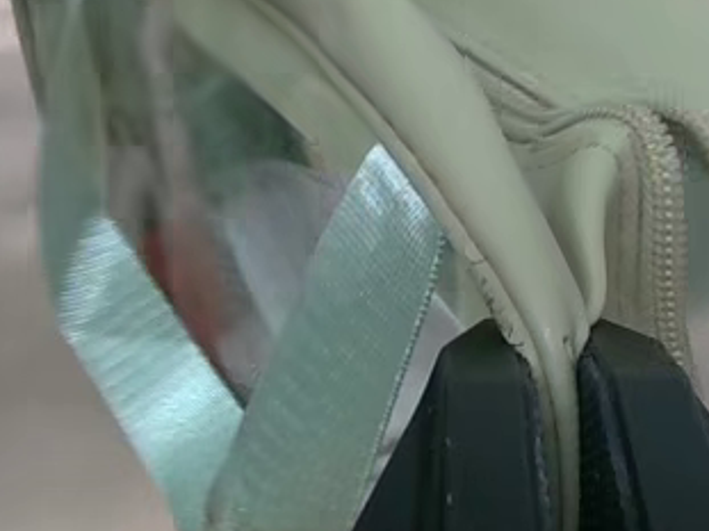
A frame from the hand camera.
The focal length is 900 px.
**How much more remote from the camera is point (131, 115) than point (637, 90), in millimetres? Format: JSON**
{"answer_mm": 94}

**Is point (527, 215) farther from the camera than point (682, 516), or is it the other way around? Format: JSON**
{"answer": "point (527, 215)"}

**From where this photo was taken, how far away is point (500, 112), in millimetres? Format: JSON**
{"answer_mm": 123}

